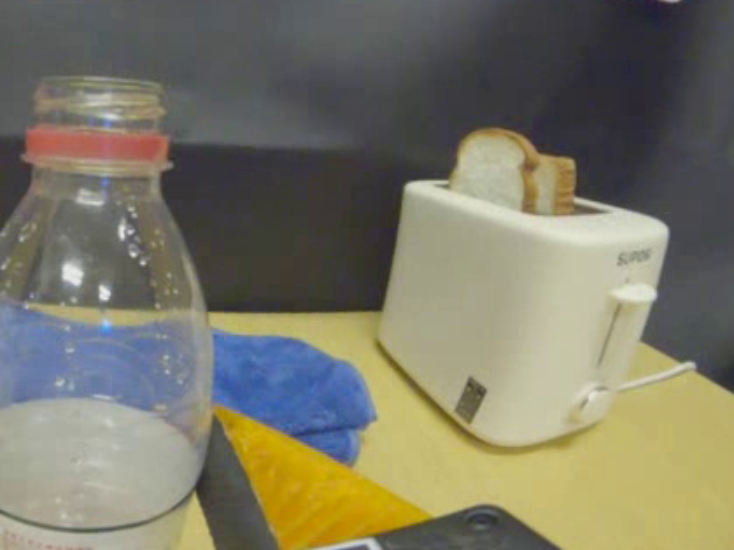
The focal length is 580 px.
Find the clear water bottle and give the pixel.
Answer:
(84, 401)

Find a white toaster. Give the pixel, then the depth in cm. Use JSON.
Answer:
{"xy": [522, 317], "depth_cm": 35.5}

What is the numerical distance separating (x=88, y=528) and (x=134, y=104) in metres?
0.10

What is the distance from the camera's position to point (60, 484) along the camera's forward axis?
0.09m

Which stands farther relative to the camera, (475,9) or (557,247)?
(475,9)

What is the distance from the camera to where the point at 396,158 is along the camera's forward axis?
51.5 centimetres

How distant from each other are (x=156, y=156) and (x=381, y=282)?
1.589 feet

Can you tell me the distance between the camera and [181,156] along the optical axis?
47.1 cm

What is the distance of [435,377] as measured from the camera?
439mm

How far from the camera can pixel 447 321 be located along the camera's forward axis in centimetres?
43.2

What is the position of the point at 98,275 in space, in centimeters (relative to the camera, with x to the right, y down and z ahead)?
(-4.9, 0.1, 9.4)

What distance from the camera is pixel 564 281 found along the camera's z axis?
332 mm

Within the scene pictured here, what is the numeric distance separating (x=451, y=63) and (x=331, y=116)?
12.9 centimetres

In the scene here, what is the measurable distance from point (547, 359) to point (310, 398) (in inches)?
6.14

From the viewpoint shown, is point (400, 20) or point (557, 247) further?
point (400, 20)

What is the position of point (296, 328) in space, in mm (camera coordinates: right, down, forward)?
(-65, 57, 541)

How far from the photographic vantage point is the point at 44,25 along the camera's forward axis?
1.335 ft

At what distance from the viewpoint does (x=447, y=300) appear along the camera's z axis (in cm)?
43.4

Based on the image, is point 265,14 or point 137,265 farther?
point 265,14
